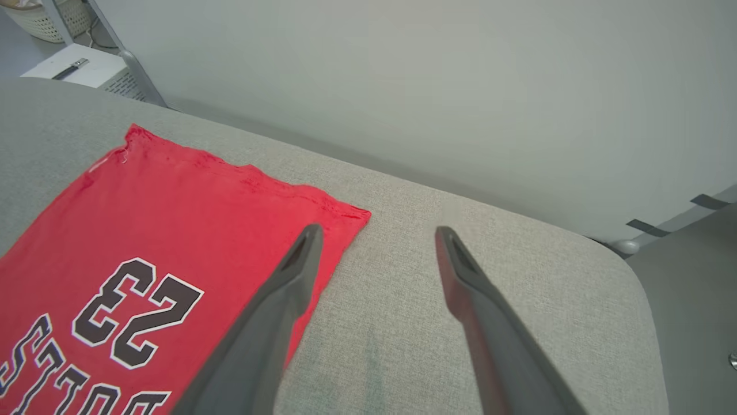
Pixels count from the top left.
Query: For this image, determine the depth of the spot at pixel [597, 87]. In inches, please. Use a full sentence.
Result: Along the camera's viewing axis, the spot at pixel [597, 87] is 12.9 in out.
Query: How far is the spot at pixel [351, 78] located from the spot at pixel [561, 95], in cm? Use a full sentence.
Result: The estimated distance from the spot at pixel [561, 95] to the spot at pixel [351, 78] is 30.4 cm.
